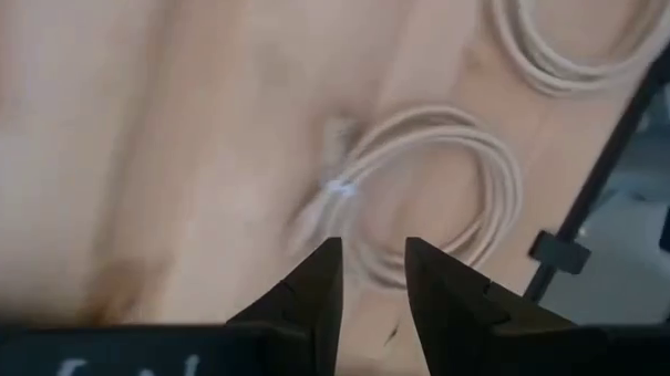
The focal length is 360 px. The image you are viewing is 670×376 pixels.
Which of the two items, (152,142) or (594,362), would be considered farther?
(152,142)

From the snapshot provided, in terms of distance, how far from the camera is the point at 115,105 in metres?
0.216

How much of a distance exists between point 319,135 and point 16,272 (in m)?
0.214

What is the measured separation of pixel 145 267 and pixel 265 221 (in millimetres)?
87

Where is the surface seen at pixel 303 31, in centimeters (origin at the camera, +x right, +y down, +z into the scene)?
(-1.9, -9.8, 22.6)

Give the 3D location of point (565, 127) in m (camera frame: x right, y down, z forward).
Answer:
(0.188, -0.049, 0.287)

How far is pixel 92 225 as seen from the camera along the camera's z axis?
0.232 meters

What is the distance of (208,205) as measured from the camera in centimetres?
24.4

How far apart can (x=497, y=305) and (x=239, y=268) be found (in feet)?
0.736

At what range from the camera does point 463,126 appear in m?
0.261

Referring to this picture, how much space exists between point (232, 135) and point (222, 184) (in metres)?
0.034

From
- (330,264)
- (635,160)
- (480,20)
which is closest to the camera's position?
(330,264)

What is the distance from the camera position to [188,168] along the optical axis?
0.235m

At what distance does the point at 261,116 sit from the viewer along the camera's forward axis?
23.5 centimetres

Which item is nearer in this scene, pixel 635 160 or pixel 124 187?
pixel 124 187

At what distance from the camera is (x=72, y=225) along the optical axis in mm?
230

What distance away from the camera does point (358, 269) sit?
0.930 ft

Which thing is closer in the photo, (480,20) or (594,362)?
(594,362)

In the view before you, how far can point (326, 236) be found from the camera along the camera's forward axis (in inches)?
10.27

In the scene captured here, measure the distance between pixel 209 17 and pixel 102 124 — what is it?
91mm

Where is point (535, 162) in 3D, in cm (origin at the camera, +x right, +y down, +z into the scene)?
(16.5, -2.1, 29.0)

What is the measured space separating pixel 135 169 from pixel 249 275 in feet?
0.347

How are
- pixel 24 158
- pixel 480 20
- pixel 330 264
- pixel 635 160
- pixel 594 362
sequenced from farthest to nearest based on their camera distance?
pixel 635 160
pixel 480 20
pixel 24 158
pixel 330 264
pixel 594 362
